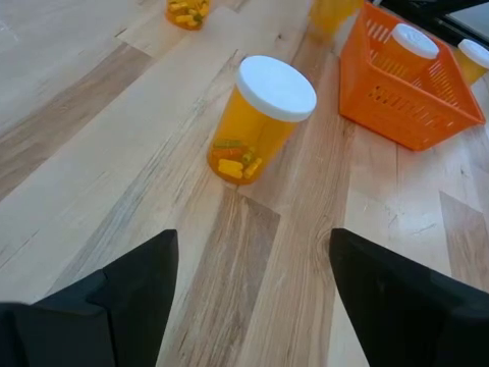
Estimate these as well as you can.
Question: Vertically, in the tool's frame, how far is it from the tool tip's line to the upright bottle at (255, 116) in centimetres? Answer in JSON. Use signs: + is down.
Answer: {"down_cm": -3.2}

